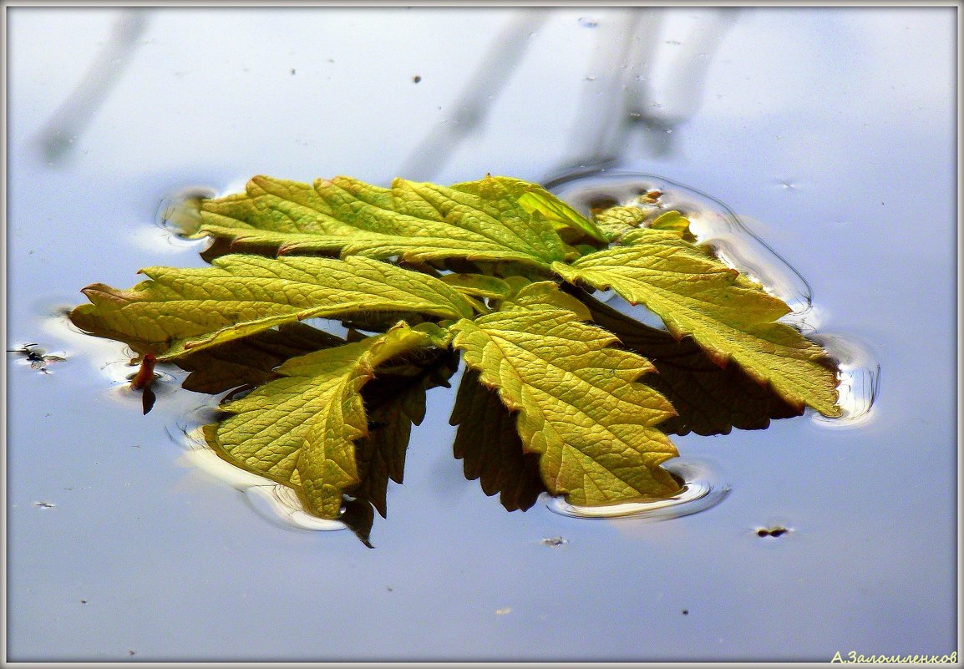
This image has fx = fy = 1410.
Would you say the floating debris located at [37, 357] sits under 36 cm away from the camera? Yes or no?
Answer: yes
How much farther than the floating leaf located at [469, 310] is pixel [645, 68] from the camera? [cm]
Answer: around 7.0 cm
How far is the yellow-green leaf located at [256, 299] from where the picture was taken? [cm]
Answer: around 17.2 cm
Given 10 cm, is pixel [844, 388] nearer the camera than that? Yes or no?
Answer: no
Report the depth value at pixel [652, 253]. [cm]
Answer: around 17.8 cm
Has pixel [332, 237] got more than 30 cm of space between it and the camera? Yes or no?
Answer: no
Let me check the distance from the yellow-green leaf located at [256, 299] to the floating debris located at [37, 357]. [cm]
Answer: around 3.0 cm
